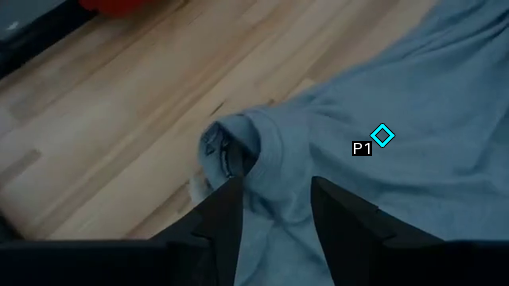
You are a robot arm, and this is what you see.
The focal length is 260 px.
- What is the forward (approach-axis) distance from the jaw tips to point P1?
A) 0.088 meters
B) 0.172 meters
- B) 0.172 meters
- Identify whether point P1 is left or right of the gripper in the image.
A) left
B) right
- B) right
